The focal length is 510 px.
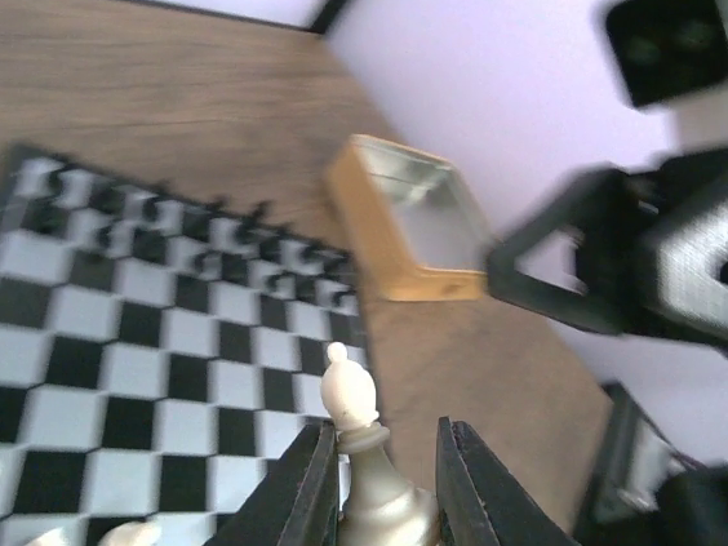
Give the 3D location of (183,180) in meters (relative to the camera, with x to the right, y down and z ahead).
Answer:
(-0.154, -0.080, 0.439)

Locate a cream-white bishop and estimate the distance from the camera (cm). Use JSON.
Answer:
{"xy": [353, 396], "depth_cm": 9.0}

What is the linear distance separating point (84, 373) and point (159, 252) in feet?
0.339

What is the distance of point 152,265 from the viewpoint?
0.350 m

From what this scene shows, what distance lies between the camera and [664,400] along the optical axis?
2.341ft

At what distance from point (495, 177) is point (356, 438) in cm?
71.9

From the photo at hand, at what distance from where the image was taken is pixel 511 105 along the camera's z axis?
71.7cm

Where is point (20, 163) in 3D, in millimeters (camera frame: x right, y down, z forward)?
(-224, -72, 335)

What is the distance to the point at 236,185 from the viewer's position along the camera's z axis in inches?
18.73

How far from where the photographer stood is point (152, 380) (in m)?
0.305

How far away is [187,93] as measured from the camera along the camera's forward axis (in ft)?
1.675

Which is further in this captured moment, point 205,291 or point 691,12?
point 205,291

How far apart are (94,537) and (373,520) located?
0.226m

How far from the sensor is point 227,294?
375 mm

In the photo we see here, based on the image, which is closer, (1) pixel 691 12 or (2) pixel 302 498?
(2) pixel 302 498

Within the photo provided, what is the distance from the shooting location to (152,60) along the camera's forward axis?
1.671 ft

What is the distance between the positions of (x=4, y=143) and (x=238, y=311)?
0.646ft

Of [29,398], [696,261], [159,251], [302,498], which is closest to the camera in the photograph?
[302,498]
